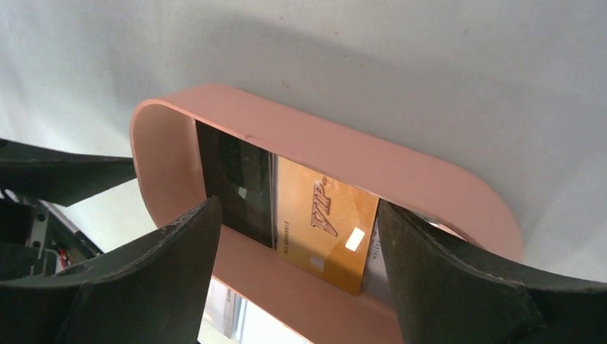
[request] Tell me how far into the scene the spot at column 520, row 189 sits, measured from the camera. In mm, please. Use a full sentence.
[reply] The range from the camera to the spot at column 520, row 189 is 123 mm.
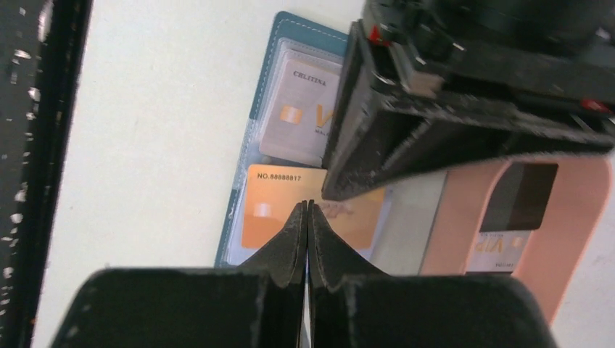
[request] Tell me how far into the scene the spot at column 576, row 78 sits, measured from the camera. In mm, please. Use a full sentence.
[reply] The range from the camera to the spot at column 576, row 78 is 94 mm.
